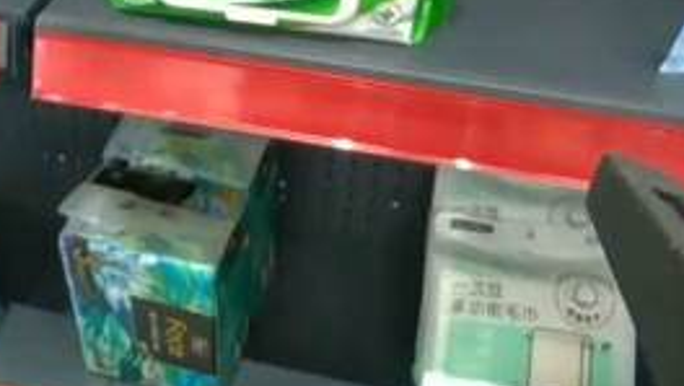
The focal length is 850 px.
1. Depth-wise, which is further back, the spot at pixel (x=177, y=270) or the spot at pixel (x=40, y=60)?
the spot at pixel (x=177, y=270)
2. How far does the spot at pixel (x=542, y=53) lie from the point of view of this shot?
19.6 inches
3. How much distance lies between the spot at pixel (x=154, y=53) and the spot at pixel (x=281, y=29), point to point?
2.9 inches
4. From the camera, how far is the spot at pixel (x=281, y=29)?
19.2 inches
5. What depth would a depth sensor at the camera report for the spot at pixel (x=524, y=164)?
18.5 inches
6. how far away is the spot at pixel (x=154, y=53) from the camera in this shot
18.4 inches
